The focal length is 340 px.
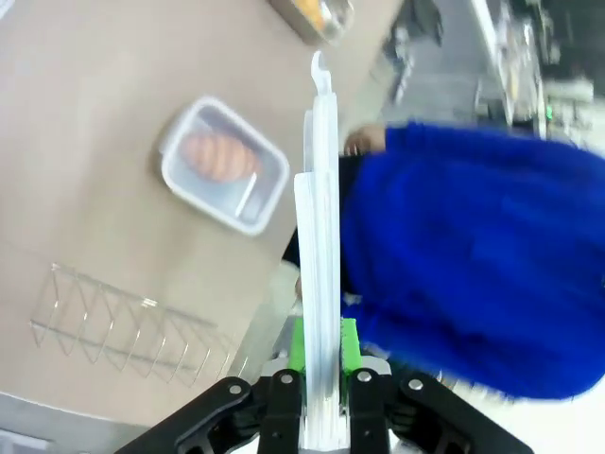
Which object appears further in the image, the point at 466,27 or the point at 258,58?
the point at 466,27

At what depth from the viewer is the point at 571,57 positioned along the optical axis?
2.829m

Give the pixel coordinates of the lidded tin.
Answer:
[180,179]

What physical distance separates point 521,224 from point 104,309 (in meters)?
0.639

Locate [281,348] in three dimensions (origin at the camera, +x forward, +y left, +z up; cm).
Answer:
(196.7, 12.3, -68.0)

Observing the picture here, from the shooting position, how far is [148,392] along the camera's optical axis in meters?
0.485

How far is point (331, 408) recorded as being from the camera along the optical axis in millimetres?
116

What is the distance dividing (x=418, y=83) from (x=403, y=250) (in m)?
2.384

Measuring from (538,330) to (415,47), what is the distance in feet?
8.842

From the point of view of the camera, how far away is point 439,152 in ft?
2.251

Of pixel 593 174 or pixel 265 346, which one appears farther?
pixel 265 346

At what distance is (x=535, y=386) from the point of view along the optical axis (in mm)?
427

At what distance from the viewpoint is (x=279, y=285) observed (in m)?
1.874

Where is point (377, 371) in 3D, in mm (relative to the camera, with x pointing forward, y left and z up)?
(106, -25, -46)

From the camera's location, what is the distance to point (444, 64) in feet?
8.943

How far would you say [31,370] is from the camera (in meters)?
0.342

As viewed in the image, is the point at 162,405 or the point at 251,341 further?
the point at 251,341

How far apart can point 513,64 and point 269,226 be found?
180.2 centimetres
